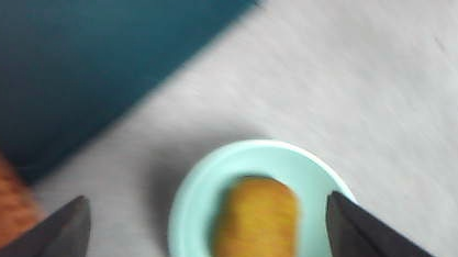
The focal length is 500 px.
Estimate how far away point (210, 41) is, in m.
0.402
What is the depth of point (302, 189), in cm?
34.7
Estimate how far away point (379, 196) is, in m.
0.383
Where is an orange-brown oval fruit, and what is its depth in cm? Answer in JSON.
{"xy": [254, 242], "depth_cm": 30.9}
